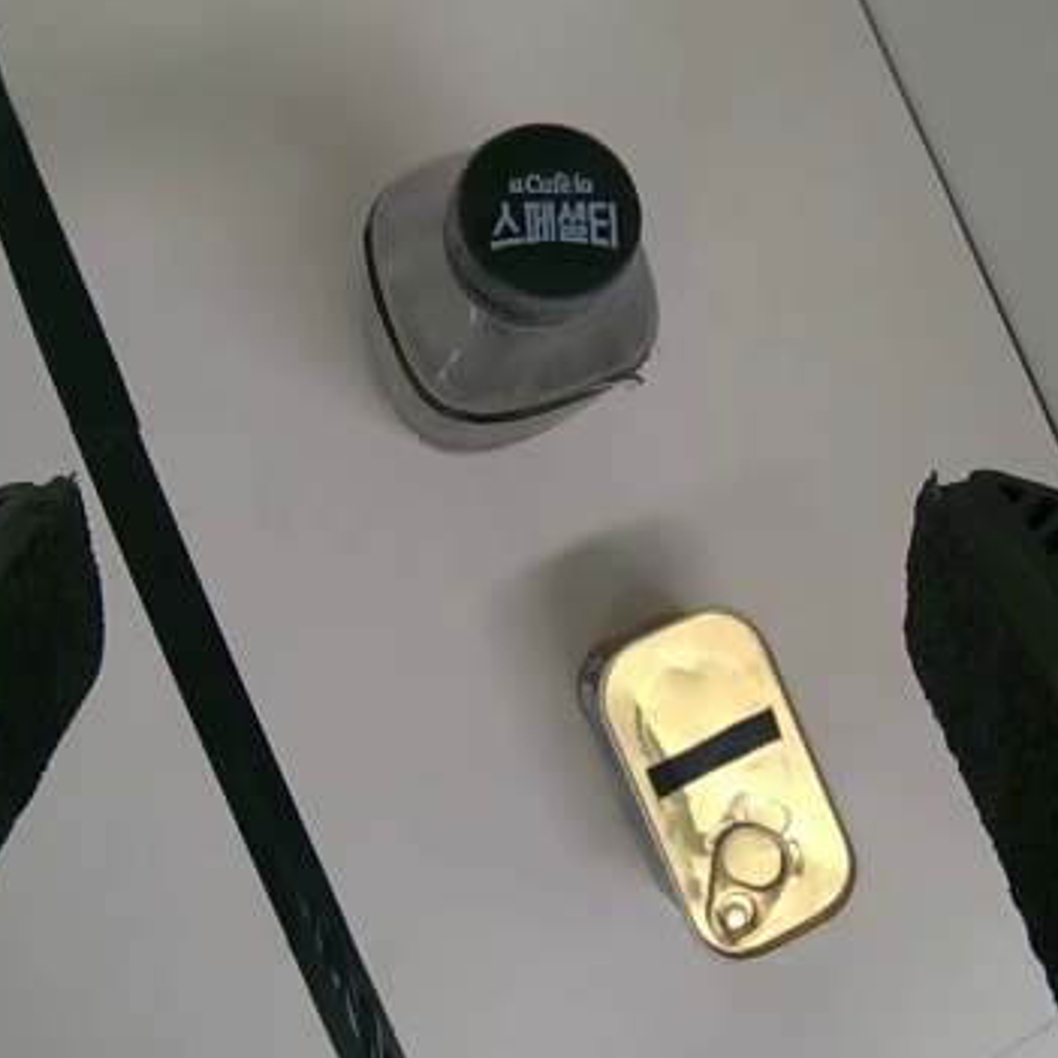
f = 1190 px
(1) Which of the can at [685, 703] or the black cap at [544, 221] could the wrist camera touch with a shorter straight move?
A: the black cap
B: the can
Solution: A: the black cap
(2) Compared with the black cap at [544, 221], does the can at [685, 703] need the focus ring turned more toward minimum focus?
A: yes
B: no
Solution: B: no
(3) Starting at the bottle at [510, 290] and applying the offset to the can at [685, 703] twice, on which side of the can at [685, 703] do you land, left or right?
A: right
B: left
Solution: A: right
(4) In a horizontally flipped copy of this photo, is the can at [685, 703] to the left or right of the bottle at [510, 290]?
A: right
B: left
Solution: B: left
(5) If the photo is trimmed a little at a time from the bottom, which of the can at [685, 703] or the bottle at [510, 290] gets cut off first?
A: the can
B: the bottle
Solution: A: the can
